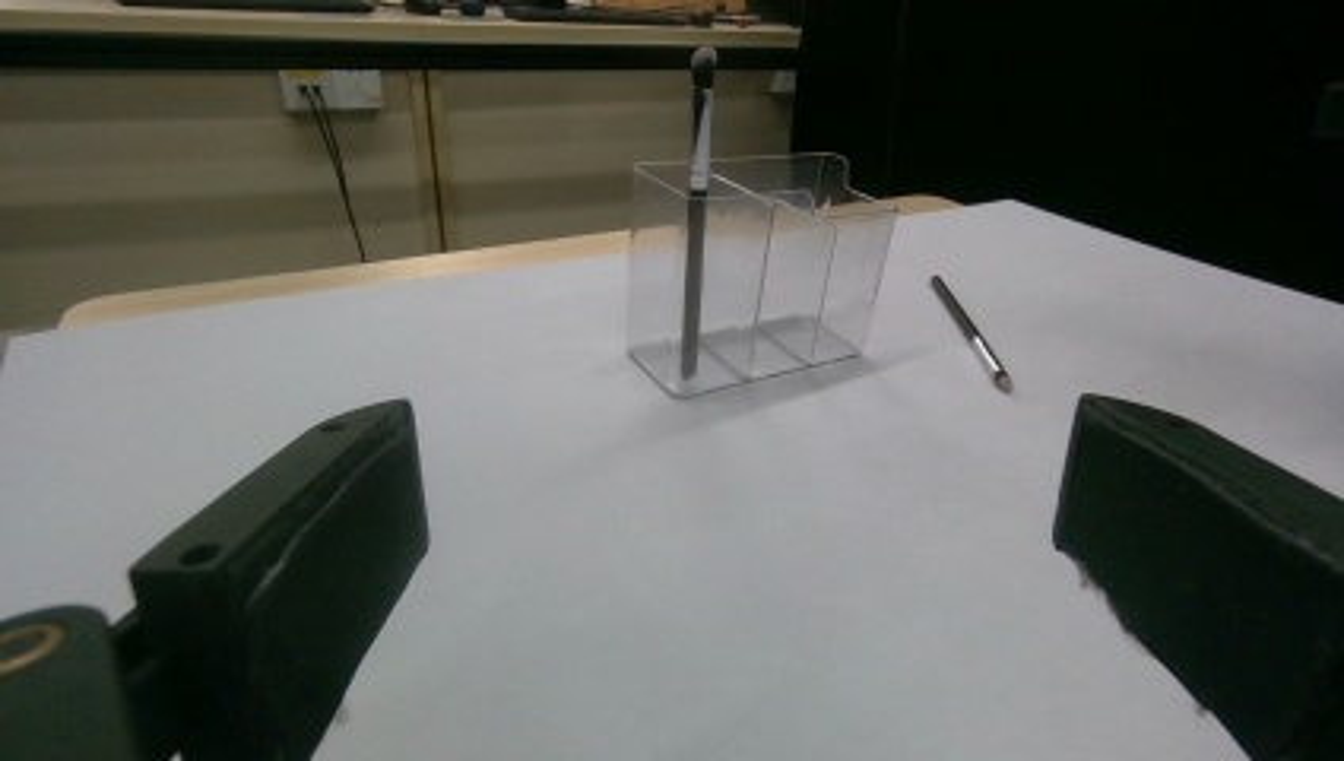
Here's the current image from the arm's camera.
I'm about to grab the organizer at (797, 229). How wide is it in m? About 0.131 m
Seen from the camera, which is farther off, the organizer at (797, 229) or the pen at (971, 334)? The pen
